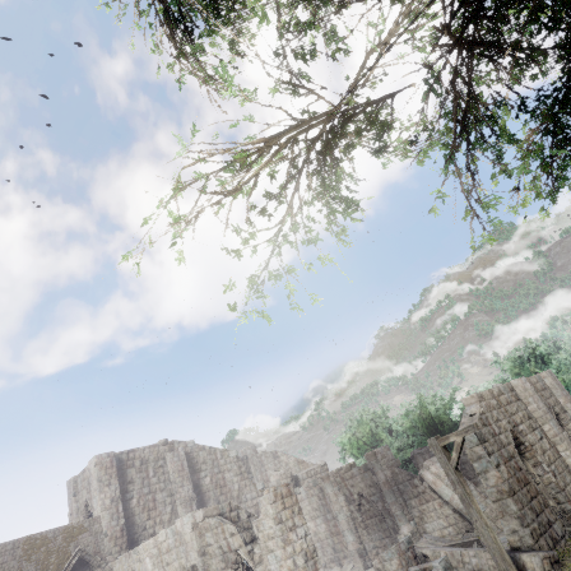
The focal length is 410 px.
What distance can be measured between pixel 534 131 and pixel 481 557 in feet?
52.9

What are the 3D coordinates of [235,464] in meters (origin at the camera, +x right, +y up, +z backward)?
(-4.14, -13.99, -32.34)

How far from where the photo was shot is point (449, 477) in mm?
11693

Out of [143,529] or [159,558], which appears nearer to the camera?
[159,558]

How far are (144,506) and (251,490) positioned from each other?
8662 mm

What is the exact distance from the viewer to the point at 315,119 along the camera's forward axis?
8.76ft

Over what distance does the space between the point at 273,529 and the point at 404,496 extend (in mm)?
15414

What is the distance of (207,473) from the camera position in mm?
30417

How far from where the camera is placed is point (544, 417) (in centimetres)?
2161

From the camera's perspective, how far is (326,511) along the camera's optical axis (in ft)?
101

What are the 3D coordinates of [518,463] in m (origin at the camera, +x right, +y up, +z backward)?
(9.42, -7.26, -17.76)

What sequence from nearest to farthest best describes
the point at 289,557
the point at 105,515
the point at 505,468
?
1. the point at 289,557
2. the point at 505,468
3. the point at 105,515

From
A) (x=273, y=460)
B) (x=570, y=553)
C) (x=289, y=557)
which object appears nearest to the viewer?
(x=289, y=557)

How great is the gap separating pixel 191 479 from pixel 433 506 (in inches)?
631

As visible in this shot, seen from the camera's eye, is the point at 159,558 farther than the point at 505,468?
Yes

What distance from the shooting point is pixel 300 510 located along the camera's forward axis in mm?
15121

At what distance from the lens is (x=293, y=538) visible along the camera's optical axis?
47.0ft

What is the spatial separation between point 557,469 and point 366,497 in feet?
42.7

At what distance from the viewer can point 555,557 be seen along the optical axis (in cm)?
1403

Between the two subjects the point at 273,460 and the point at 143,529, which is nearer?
the point at 143,529

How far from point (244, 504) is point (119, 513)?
9512 mm

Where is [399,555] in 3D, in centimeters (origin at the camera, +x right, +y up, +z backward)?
(434, -1049, -1670)

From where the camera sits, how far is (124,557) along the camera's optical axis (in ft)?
73.5
